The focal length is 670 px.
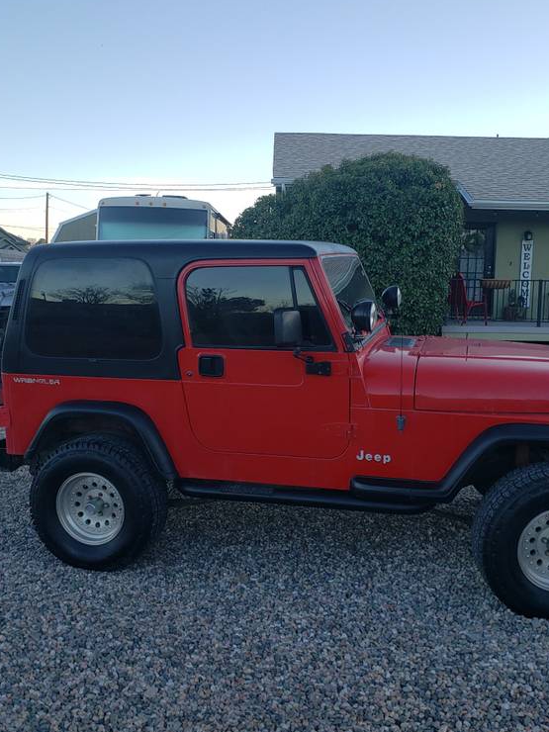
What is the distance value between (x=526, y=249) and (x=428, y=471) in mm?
13270

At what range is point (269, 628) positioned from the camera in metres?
3.38

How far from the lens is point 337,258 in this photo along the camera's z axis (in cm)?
415

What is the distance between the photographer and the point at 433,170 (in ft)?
38.8

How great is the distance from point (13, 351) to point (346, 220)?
8.61 metres

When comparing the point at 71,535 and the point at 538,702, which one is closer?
the point at 538,702

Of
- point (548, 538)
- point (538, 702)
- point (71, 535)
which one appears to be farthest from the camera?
point (71, 535)

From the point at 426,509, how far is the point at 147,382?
173 cm

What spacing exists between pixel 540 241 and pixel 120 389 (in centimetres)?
1383

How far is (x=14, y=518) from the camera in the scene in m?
4.91

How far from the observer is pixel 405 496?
3604mm

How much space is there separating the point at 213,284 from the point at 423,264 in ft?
28.1

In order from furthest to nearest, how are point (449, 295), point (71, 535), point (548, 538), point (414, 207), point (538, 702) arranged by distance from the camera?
point (449, 295)
point (414, 207)
point (71, 535)
point (548, 538)
point (538, 702)

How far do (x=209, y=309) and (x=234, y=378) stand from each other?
431mm

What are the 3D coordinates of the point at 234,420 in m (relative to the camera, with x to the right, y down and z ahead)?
(-0.22, 0.31, 3.80)

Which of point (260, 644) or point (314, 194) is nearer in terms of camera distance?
point (260, 644)

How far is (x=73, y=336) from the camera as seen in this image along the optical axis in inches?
158

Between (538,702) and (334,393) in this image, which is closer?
(538,702)

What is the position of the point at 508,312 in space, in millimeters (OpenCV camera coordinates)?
(5299, -1221, 14906)

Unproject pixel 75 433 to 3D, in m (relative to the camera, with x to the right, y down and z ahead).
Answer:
(-1.24, 0.42, 4.23)

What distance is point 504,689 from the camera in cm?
287

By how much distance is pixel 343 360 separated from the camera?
141 inches

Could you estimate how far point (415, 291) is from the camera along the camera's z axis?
38.8ft
